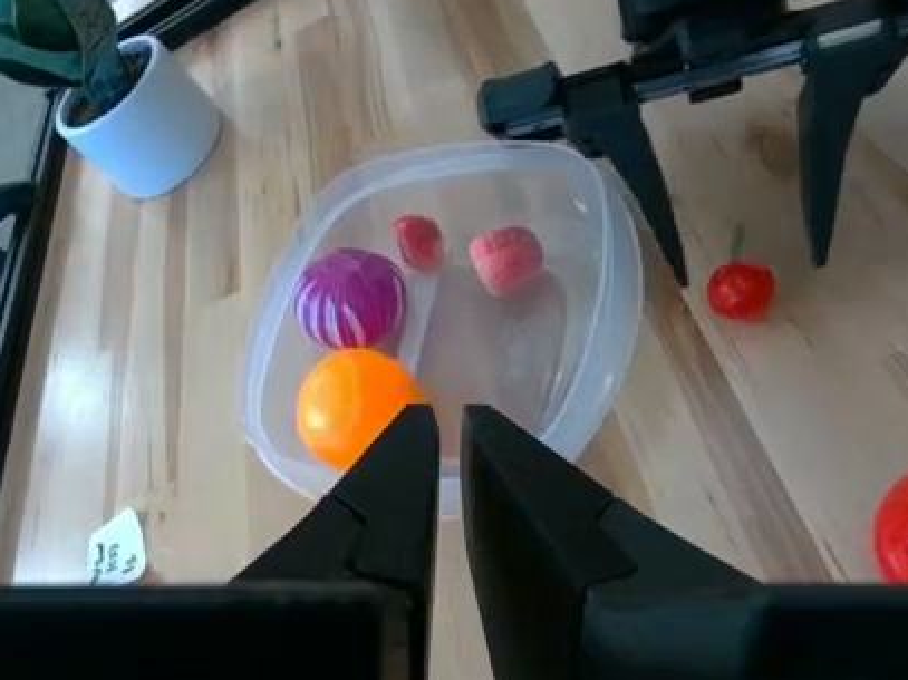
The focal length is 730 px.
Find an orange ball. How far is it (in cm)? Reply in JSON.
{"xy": [360, 389], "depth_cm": 30.1}
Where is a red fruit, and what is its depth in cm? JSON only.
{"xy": [505, 250], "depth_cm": 31.6}
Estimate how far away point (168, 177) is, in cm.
51.8
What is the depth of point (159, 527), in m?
0.358
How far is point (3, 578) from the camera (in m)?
0.389
